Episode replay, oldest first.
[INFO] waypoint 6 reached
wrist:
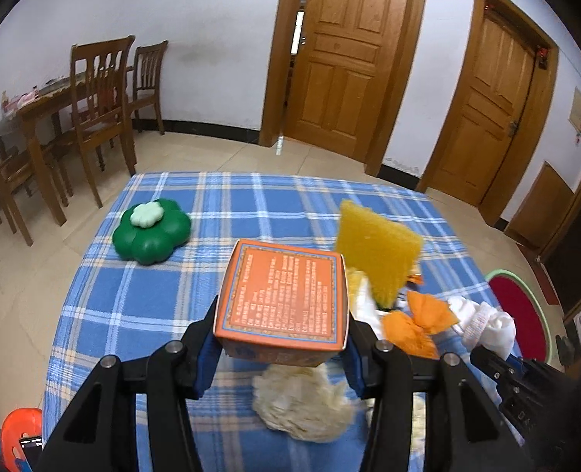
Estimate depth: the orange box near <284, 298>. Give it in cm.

From where the picture was taken, the orange box near <284, 298> is about 8.6 centimeters away.

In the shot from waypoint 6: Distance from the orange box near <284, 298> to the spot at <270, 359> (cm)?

The distance separating the spot at <270, 359> and the orange box near <284, 298> is roughly 3.2 centimeters.

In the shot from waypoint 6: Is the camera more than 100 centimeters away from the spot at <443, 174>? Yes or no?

Yes.

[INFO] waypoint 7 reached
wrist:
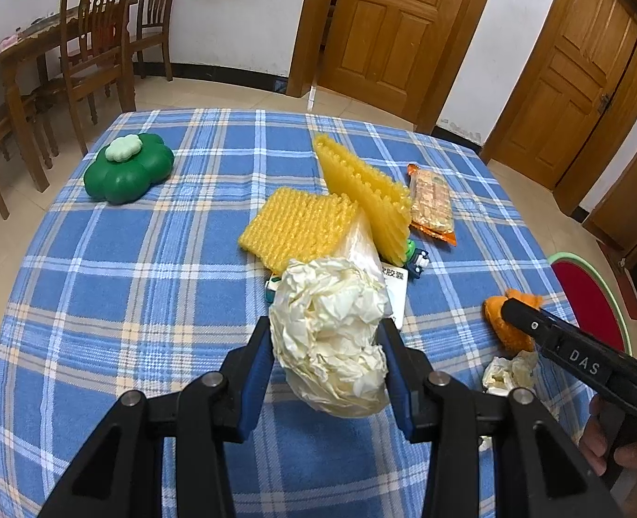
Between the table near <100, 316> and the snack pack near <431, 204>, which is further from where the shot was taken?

Of the snack pack near <431, 204> and the table near <100, 316>, the more remote from the camera is the snack pack.

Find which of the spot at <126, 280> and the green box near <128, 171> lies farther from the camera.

Checking the spot at <126, 280> against the green box near <128, 171>, the farther from the camera turns out to be the green box near <128, 171>.

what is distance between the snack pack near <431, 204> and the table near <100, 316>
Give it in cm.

As the crow flies, the snack pack near <431, 204> to the table near <100, 316> is 29.4 centimeters.

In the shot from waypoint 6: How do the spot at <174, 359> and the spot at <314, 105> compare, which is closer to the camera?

Of the spot at <174, 359> and the spot at <314, 105>, the lower depth value goes to the spot at <174, 359>.

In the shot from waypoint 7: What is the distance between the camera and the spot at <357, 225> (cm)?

By my estimate, the spot at <357, 225> is 17.1 centimeters from the camera.

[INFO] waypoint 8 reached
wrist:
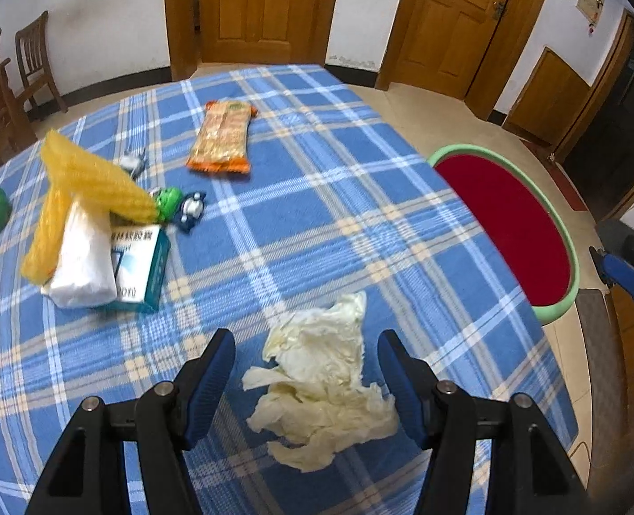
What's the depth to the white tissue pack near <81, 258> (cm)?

In camera coordinates, the white tissue pack near <81, 258> has a depth of 9.8 centimeters.

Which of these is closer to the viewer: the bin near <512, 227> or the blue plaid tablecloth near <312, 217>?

Comparing the bin near <512, 227> and the blue plaid tablecloth near <312, 217>, the smaller distance from the camera belongs to the blue plaid tablecloth.

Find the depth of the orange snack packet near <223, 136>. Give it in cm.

In this image, the depth of the orange snack packet near <223, 136> is roughly 19.2 centimeters.

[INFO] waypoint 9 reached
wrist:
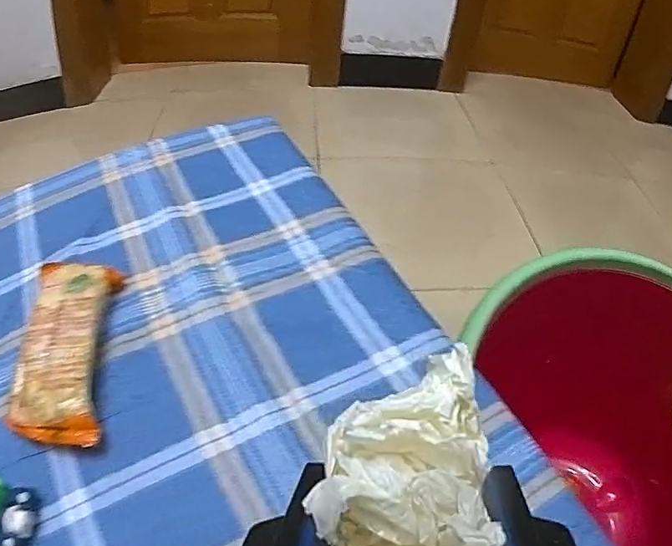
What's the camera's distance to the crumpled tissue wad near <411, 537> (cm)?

Along the camera's viewing axis, the crumpled tissue wad near <411, 537> is 8.6 centimeters out.

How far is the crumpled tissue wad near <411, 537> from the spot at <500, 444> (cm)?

Taking depth into account, the crumpled tissue wad near <411, 537> and the spot at <500, 444> are 12.9 centimeters apart.

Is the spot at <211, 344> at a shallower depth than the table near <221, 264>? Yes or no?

Yes.

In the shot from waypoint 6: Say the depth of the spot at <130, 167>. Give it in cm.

The camera is separated from the spot at <130, 167> by 126.8 centimeters.

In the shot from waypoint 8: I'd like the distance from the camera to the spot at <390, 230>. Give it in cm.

The spot at <390, 230> has a depth from the camera of 18.8 centimeters.

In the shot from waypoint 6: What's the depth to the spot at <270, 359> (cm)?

The spot at <270, 359> is at a depth of 9.3 centimeters.

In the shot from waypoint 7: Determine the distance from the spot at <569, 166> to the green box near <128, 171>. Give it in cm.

Measured in 3D, the distance from the spot at <569, 166> to the green box near <128, 171> is 266.8 centimeters.

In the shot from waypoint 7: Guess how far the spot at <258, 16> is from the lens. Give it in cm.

The spot at <258, 16> appears at a camera distance of 129.8 centimeters.

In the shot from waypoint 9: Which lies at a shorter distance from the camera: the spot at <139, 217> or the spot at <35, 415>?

Between the spot at <139, 217> and the spot at <35, 415>, the one that comes first in depth is the spot at <35, 415>.

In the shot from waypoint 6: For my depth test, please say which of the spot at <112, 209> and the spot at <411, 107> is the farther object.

When the spot at <112, 209> and the spot at <411, 107> are compared by camera distance, the farther is the spot at <411, 107>.

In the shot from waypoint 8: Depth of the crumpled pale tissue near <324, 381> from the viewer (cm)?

The crumpled pale tissue near <324, 381> lies at roughly 11.4 centimeters from the camera.

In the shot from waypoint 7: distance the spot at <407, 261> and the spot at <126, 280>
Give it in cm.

In the real scene, the spot at <407, 261> and the spot at <126, 280> are separated by 21.3 centimeters, point to point.

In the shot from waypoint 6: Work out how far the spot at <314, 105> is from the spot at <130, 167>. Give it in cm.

The straight-line distance between the spot at <314, 105> and the spot at <130, 167> is 154.1 centimeters.

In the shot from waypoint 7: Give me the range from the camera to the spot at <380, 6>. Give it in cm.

The depth of the spot at <380, 6> is 128.9 centimeters.

